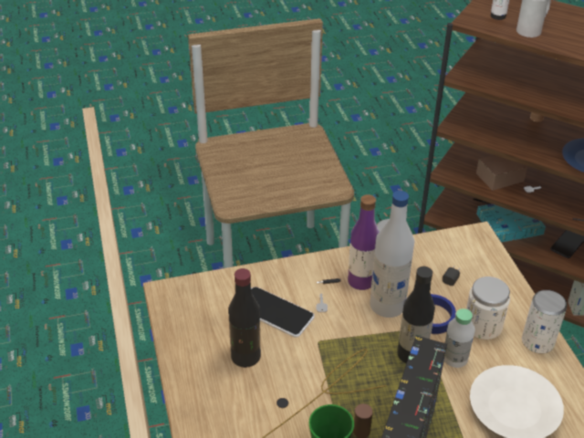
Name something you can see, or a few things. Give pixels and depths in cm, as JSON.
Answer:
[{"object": "jar", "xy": [488, 307], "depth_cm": 169.2}, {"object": "bottle", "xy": [244, 322], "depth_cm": 160.7}]

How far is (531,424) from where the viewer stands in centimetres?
159.4

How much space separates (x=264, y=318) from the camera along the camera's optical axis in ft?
5.843

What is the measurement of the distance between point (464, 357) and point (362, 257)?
290mm

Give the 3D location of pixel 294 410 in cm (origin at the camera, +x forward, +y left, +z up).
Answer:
(162.0, -0.4, -36.1)

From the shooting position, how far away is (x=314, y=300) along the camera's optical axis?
183.2 cm

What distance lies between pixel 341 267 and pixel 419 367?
0.487m

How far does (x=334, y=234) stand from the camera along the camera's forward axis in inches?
125.53

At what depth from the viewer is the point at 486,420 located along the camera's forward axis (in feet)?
5.208

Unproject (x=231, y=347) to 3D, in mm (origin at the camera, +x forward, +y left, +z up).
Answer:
(1680, 119, -251)

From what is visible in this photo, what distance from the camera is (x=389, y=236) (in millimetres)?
1670

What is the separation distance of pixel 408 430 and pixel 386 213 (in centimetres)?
196.6

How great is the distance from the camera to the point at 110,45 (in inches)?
165.91

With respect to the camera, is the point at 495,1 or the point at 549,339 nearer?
the point at 549,339

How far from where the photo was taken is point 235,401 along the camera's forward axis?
1634 mm

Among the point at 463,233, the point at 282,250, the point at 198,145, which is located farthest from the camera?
the point at 282,250

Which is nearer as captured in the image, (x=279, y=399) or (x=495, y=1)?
(x=279, y=399)

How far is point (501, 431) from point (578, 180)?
3.884ft
